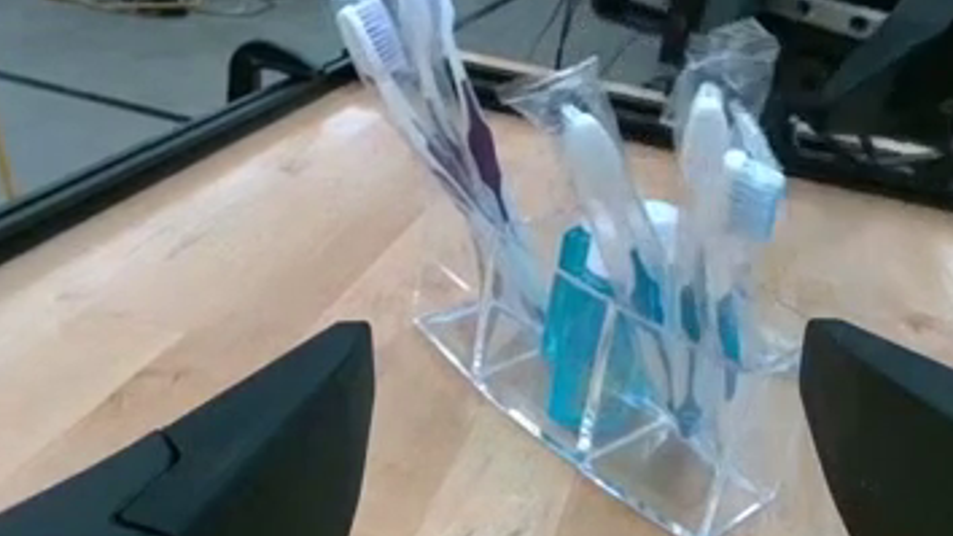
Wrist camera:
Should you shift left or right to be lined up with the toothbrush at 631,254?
Right
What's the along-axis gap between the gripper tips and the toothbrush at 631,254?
19.3 cm
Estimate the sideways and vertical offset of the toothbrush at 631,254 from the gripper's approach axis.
3.5 cm to the right / 7.2 cm down
